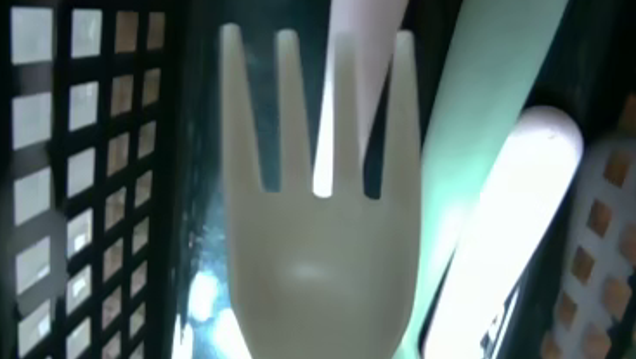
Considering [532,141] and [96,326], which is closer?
[96,326]

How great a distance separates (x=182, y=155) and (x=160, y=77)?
2.5cm

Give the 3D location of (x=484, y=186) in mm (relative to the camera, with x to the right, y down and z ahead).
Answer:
(41, 2, 141)

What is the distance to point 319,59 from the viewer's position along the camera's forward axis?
0.462ft

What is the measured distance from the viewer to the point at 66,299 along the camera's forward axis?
0.102 m

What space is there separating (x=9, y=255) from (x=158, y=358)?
89 mm

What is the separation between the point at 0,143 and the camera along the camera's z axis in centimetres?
7.7

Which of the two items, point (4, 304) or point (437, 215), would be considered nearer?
point (4, 304)

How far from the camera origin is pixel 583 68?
0.453 ft

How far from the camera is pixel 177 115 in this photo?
144mm

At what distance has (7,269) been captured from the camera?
82 millimetres

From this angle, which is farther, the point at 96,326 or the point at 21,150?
the point at 96,326

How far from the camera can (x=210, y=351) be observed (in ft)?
0.527

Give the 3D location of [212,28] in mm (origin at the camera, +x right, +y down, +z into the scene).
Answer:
(-26, -37, 142)

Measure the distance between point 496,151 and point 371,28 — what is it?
4.2 centimetres

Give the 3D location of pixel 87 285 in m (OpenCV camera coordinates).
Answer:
(-0.046, 0.021, 0.109)

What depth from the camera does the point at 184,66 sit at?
14.2 cm

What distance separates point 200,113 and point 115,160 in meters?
0.038

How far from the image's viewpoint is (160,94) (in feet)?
0.432

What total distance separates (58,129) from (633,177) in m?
0.112

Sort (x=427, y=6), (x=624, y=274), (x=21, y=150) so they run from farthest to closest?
(x=427, y=6) → (x=624, y=274) → (x=21, y=150)

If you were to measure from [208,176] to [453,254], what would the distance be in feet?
0.222

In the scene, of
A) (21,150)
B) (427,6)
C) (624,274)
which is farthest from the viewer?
(427,6)
